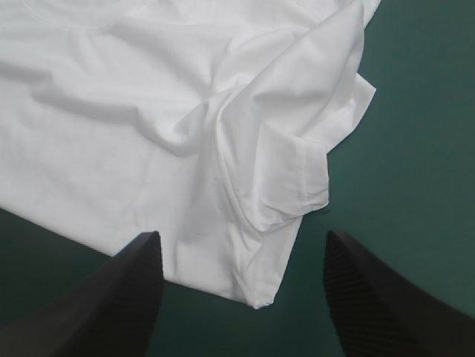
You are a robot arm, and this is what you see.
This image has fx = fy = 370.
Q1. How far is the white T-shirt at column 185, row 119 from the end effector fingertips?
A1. It's 21.1 centimeters.

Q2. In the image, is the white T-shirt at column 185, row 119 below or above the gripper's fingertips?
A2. The white T-shirt at column 185, row 119 appears above the gripper's fingertips in the image.

